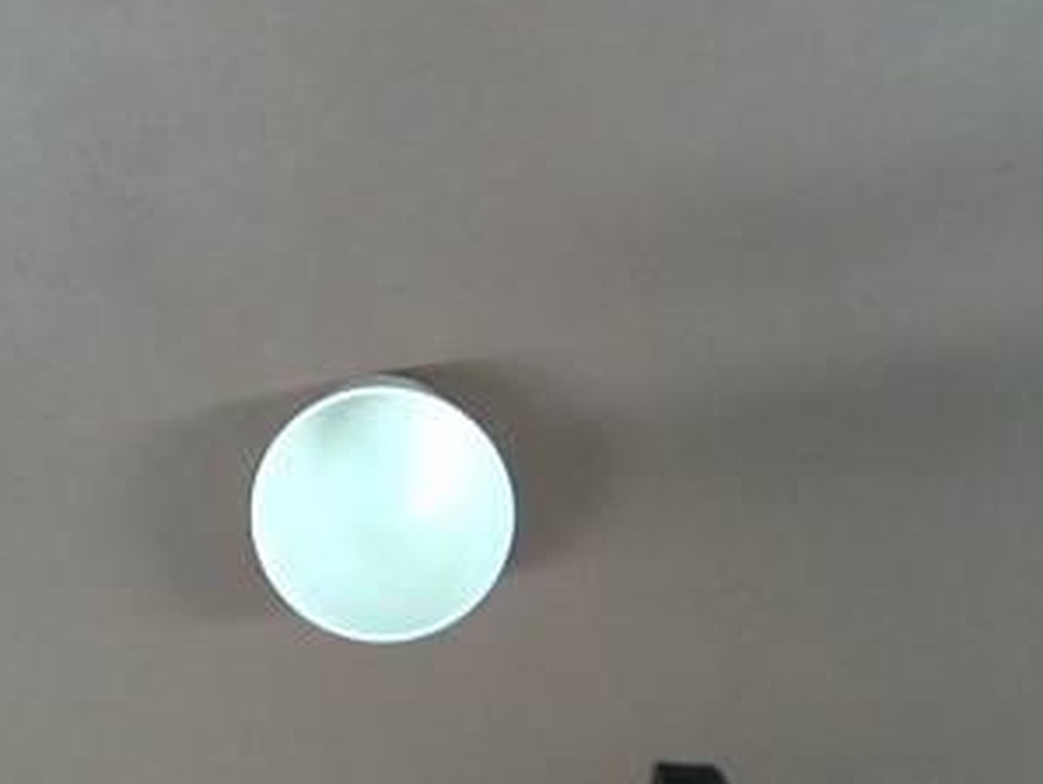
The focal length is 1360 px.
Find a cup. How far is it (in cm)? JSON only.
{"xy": [379, 491], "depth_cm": 47.6}
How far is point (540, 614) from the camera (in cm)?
48.7
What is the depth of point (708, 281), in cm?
47.0
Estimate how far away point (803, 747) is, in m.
0.490
